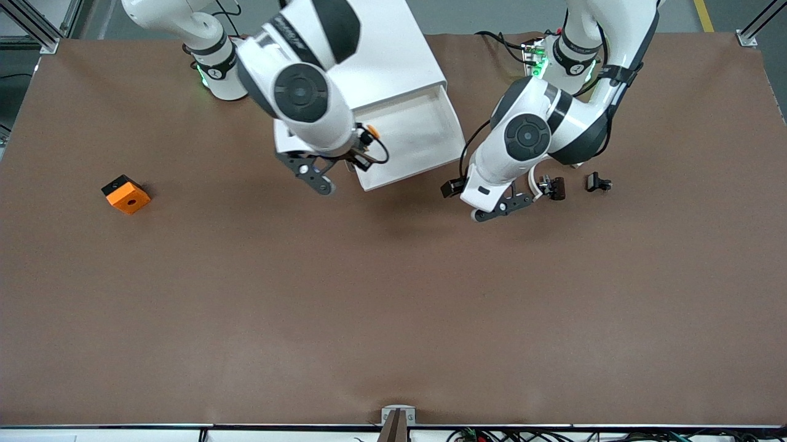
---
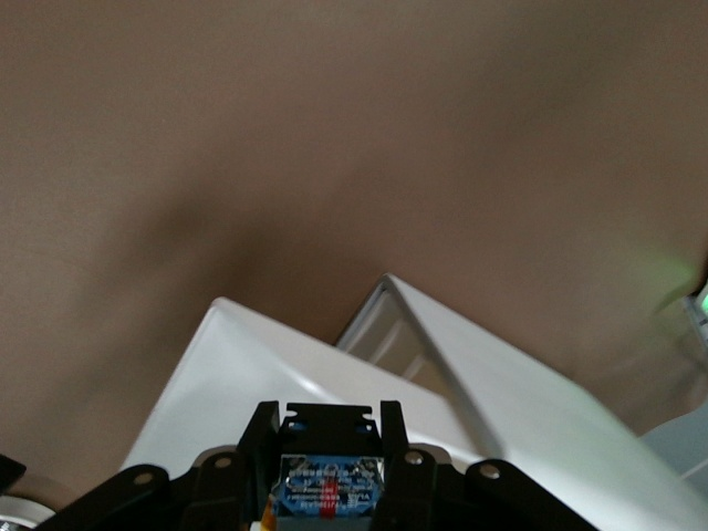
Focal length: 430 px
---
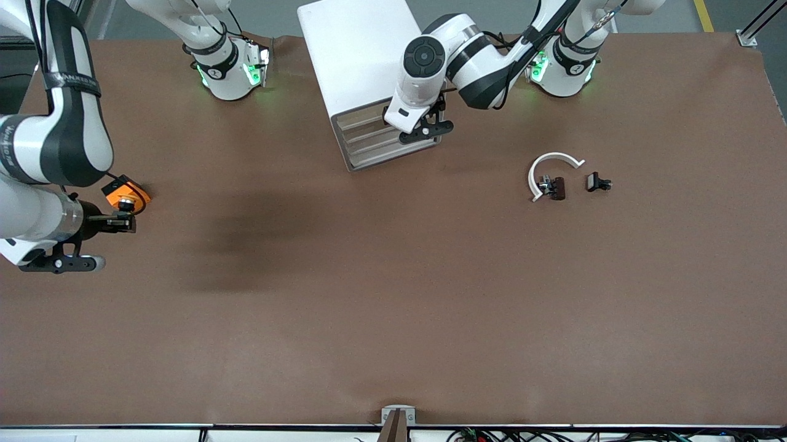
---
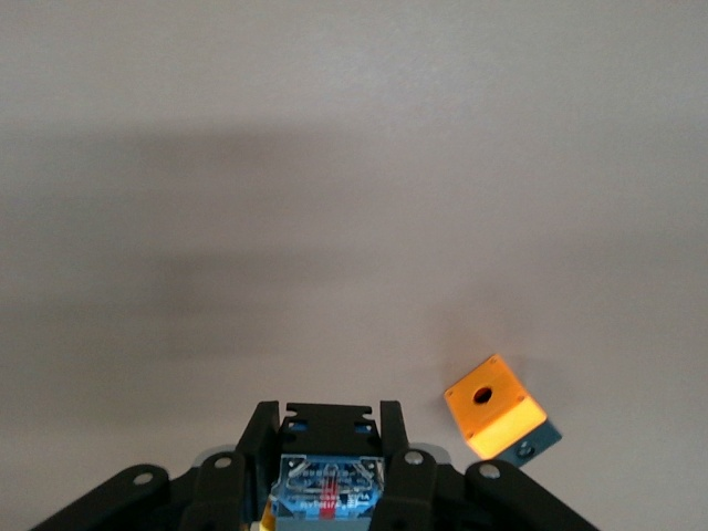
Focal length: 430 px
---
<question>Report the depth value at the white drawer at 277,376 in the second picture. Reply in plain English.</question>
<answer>It's about 8.9 in away.</answer>
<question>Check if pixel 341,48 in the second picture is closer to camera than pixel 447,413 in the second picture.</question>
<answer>No</answer>
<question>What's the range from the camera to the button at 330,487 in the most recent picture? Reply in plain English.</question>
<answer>About 5.3 in.</answer>
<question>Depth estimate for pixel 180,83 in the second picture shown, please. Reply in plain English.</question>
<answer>Depth: 15.0 in.</answer>
